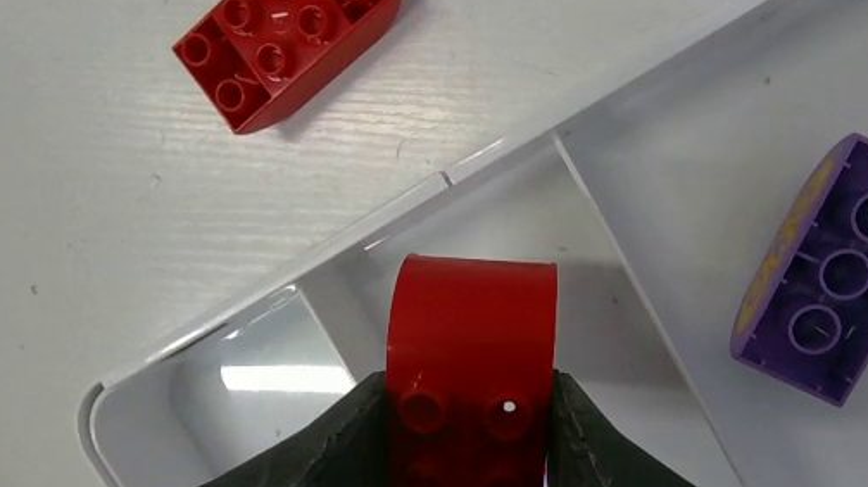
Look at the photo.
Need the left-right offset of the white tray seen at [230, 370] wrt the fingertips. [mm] 81 mm to the left
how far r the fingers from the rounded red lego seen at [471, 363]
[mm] 20 mm
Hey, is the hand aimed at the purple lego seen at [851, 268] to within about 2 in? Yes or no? No
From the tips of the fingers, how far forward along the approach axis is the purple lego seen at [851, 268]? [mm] 37 mm
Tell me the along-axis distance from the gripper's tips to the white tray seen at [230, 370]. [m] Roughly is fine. 0.04 m
